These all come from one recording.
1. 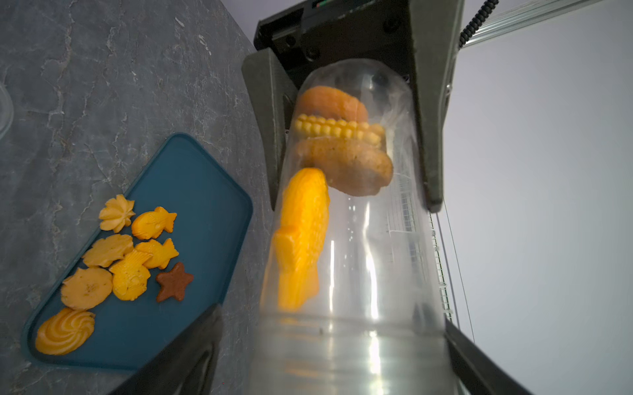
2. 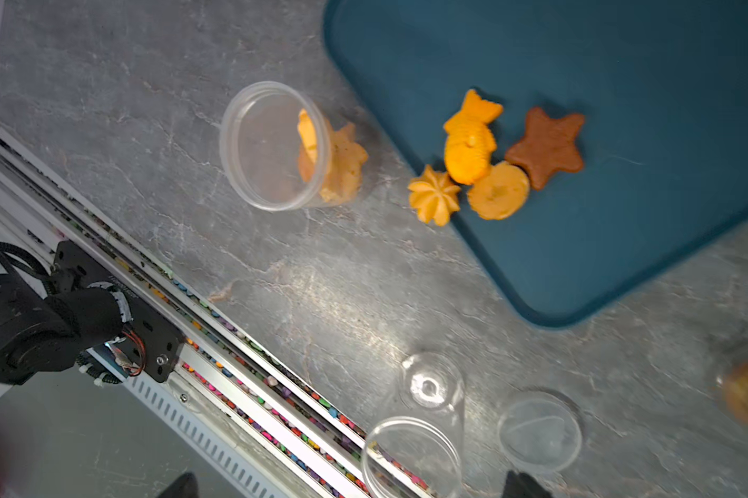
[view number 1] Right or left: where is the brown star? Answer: left
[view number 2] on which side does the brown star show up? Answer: right
